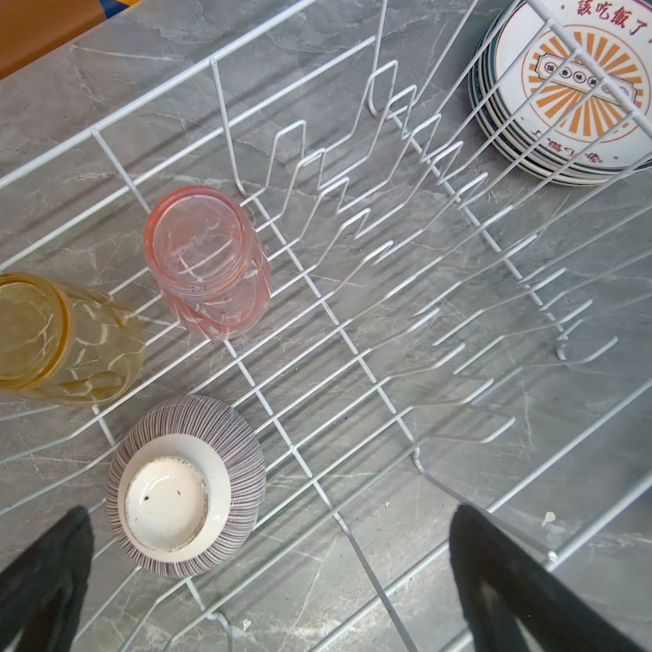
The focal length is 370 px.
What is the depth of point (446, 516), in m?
0.289
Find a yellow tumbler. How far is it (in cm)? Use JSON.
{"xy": [34, 338], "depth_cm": 20.2}
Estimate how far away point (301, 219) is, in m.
0.333
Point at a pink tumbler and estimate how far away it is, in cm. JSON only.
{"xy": [209, 265], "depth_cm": 20.7}
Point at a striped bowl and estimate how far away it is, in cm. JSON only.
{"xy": [183, 485], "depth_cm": 21.6}
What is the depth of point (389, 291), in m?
0.321
